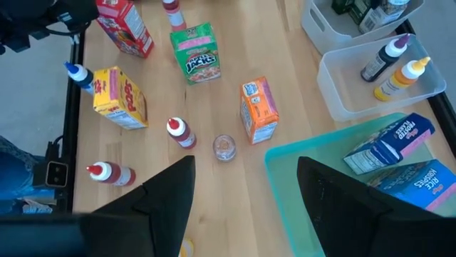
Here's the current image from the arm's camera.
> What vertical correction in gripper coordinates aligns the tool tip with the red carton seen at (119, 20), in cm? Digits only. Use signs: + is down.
-9.0
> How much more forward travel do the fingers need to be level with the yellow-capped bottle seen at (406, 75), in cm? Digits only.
29.1
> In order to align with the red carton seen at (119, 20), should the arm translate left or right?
left
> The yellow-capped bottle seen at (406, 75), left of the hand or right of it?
right
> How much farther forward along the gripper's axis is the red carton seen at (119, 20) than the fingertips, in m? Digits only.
0.365
